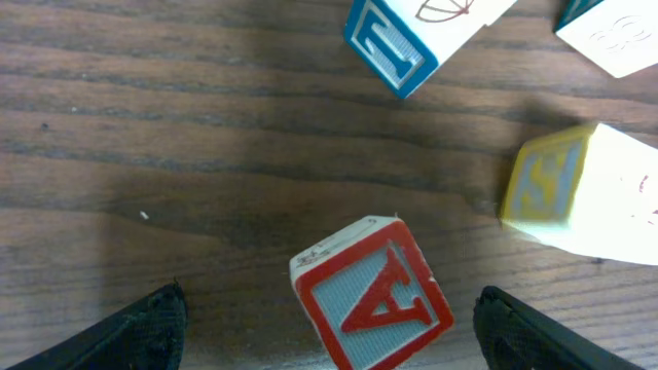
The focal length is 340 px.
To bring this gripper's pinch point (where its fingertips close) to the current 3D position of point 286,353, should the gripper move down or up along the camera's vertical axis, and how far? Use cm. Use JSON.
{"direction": "down", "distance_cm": 1.7}

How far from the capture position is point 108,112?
0.327ft

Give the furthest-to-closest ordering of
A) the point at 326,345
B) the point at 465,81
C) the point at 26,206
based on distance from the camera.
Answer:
the point at 465,81 → the point at 26,206 → the point at 326,345

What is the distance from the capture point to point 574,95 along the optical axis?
0.404 ft

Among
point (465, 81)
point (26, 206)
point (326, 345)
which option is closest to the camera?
point (326, 345)

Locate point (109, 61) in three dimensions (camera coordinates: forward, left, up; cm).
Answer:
(10.1, 6.8, 3.8)

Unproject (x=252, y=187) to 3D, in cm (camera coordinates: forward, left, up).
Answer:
(10.4, 2.5, -0.1)

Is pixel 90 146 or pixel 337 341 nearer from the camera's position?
pixel 337 341

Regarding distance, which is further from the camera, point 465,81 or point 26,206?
point 465,81

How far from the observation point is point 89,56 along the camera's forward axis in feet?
0.329

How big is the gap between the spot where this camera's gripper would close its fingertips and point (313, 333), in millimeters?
15

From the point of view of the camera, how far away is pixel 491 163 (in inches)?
4.57

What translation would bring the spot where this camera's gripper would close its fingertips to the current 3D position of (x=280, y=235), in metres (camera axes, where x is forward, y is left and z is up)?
(0.009, 0.015, 0.018)

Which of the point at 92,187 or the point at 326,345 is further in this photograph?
the point at 92,187

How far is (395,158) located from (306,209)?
34mm

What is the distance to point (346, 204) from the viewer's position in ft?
0.354

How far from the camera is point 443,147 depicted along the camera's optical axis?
11.4cm

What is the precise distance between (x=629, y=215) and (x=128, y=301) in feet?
0.465

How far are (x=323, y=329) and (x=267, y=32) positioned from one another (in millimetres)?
91

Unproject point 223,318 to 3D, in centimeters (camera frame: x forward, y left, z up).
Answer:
(10.0, 3.2, -4.0)

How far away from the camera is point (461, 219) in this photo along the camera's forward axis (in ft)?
0.370

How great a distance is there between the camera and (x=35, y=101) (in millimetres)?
97

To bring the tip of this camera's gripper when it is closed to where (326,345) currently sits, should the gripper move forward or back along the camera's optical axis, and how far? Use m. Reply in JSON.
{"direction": "back", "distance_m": 0.022}

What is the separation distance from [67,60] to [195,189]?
0.055 m

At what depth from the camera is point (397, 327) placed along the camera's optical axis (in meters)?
0.076

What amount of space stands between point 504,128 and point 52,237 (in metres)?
0.148

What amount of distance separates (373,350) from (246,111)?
0.077 m
